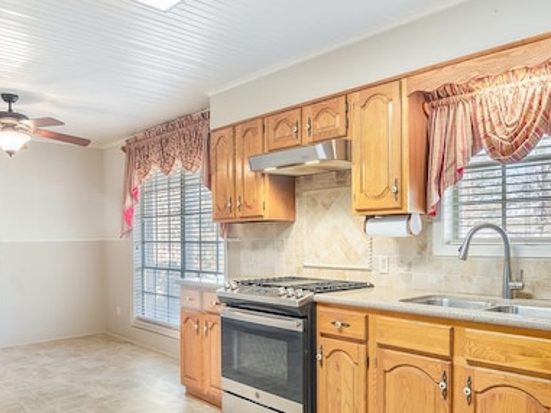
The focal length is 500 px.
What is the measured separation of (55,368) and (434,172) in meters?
4.02

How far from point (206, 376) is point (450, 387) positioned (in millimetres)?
2068

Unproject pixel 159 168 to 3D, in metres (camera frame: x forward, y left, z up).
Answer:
(5.28, 1.20, 0.39)

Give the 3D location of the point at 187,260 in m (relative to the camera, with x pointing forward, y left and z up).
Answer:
(5.29, 0.93, -0.58)

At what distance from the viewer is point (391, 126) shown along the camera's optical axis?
112 inches

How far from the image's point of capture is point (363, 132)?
299cm

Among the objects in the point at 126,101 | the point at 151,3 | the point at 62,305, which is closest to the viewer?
the point at 151,3

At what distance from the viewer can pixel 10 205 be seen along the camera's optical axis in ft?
19.4

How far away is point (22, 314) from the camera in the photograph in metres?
5.91

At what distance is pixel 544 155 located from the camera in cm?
261

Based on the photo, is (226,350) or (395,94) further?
(226,350)

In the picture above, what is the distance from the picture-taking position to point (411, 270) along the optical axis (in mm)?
3056

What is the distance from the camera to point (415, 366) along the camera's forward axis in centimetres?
235

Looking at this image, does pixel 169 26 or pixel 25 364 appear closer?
pixel 169 26

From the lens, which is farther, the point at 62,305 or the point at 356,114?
the point at 62,305

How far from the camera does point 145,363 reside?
197 inches

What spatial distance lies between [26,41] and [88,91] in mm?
1069

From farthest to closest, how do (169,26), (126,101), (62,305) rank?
(62,305) > (126,101) > (169,26)

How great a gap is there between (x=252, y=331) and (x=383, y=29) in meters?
1.98

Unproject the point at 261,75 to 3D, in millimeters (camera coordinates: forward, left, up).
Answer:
(3754, 104, 955)

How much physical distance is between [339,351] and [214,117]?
229 cm

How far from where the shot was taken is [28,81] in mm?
3929

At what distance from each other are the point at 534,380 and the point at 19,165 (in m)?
5.83
